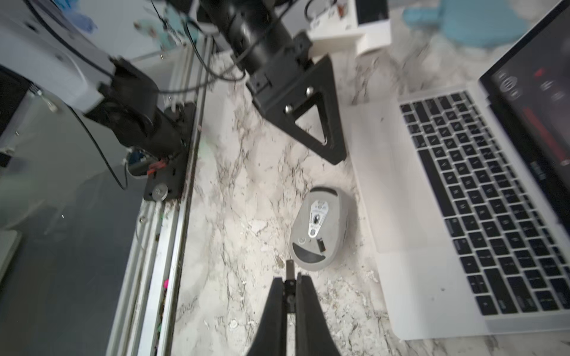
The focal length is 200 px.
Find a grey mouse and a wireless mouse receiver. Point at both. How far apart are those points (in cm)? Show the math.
Grey mouse: at (320, 228), depth ≈ 24.6 cm
Wireless mouse receiver: at (290, 268), depth ≈ 10.6 cm
Gap in the image plane ≈ 4.3 cm
Depth gap = 24.6 − 10.6 = 14.0 cm
Total distance = √(gap in the image plane² + depth gap²) = √(4.3² + 14.0²) = 14.6 cm
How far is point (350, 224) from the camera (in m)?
0.278
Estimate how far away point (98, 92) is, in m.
0.239
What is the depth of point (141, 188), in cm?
37.2
